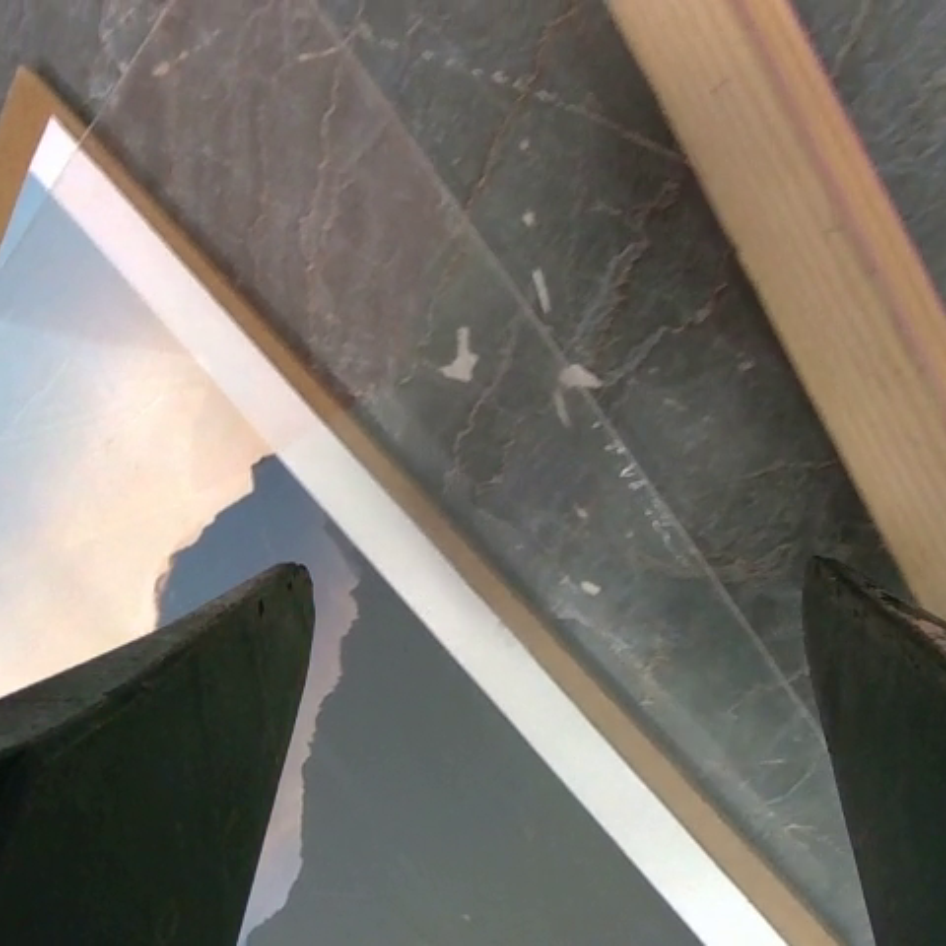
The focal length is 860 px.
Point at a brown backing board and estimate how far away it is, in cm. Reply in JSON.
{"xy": [722, 50], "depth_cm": 13.3}
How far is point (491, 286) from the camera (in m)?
0.16
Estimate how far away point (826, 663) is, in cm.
13.6
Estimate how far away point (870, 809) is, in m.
0.12
